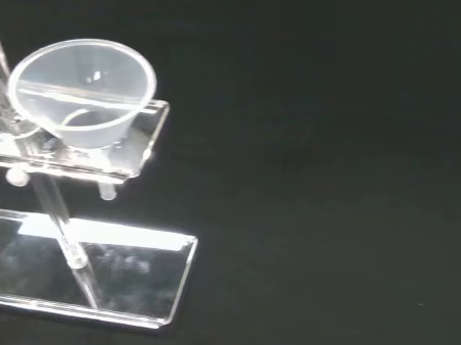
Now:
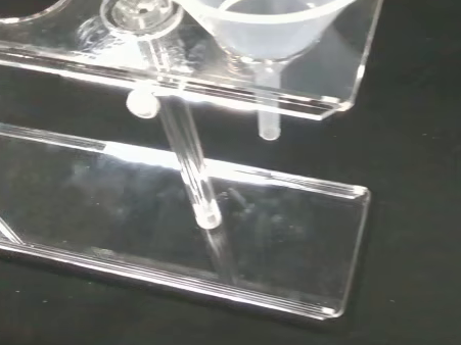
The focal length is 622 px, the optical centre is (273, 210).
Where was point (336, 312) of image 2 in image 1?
[166, 321]
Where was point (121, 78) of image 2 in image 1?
[3, 161]
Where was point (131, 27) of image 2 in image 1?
[10, 130]
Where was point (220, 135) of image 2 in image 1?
[89, 202]
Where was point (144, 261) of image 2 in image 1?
[26, 294]
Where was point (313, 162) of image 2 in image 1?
[158, 219]
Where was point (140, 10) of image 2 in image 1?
[16, 120]
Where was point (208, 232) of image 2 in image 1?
[76, 271]
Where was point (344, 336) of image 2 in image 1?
[172, 336]
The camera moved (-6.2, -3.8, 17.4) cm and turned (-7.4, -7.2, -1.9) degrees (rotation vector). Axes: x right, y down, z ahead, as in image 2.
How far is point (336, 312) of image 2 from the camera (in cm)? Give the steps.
Match in image 1: (166, 321)
Lens distortion: small
Without the rotation = (166, 321) rotated by (7.4, 7.2, 1.9) degrees = (244, 236)
Shift in x = 244 - 336 = -92 px
Pixels from centre = 244 - 273 = -29 px
Depth = (focal length * move right - pixels from centre * move ahead) / shift = (622 * (-6.2) - (-29) * 17.4) / (-92) = (-3856.4 - (-504.6)) / (-92) = -3351.8 / (-92) = 36.4 cm
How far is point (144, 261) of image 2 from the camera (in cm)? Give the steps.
Match in image 1: (26, 294)
Lens distortion: small
Without the rotation = (26, 294) rotated by (7.4, 7.2, 1.9) degrees = (113, 205)
Shift in y = 205 - 261 = -56 px
Pixels from centre = 205 - 210 = -5 px
Depth = (focal length * move down - pixels from centre * move ahead) / shift = (622 * (-3.8) - (-5) * 17.4) / (-56) = (-2363.6 - (-87)) / (-56) = -2276.6 / (-56) = 40.7 cm
